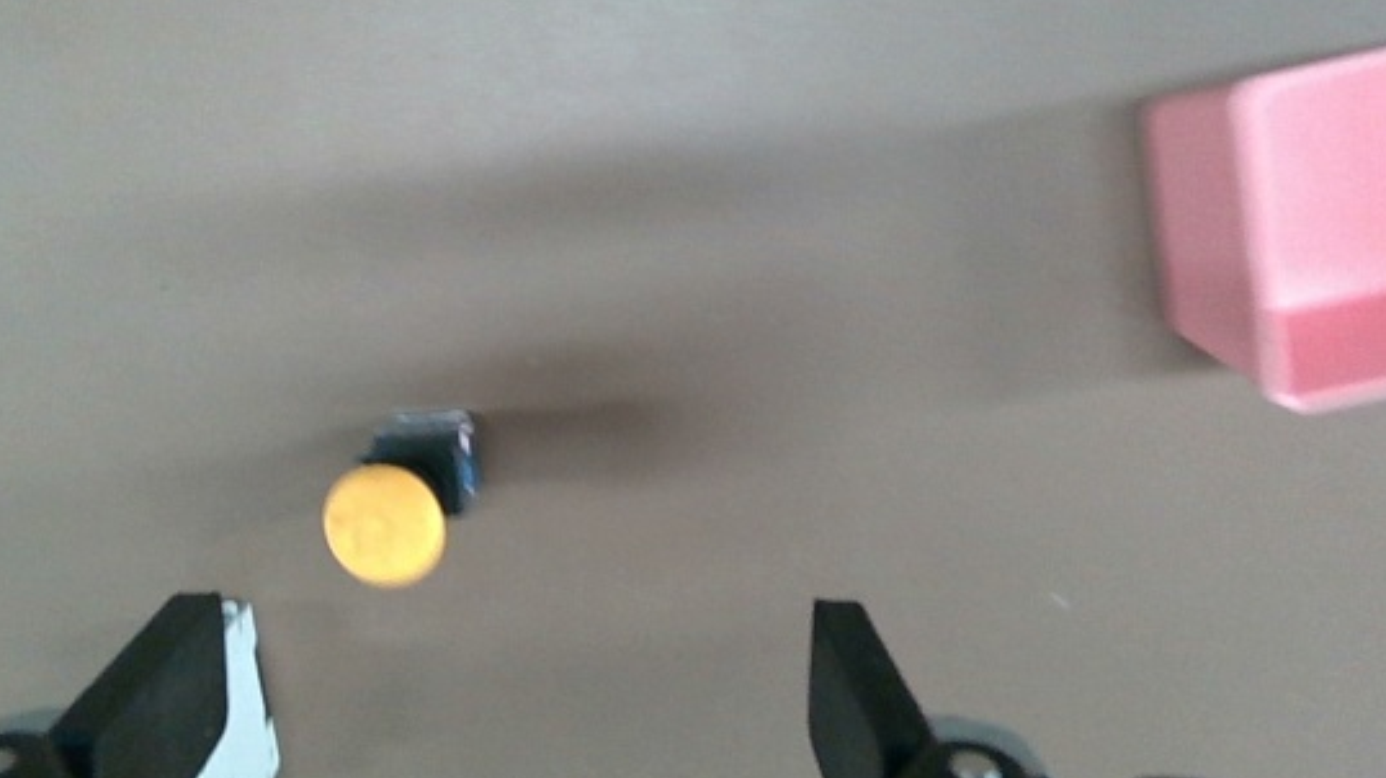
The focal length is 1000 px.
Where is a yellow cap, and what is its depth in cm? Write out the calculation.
Pixel: (385, 519)
Edge pixels: (385, 464), (385, 586)
Span in pixels = 586 - 464 = 122 px
Real span ≈ 3.9 cm
Distance = focal length × real span / span in pixels = 1000 × 3.9 / 122 = 32.0 cm
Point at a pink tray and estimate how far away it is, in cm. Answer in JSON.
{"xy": [1284, 168], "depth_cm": 38.1}
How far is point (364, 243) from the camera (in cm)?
38.4
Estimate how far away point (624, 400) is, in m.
0.394
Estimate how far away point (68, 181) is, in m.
0.380
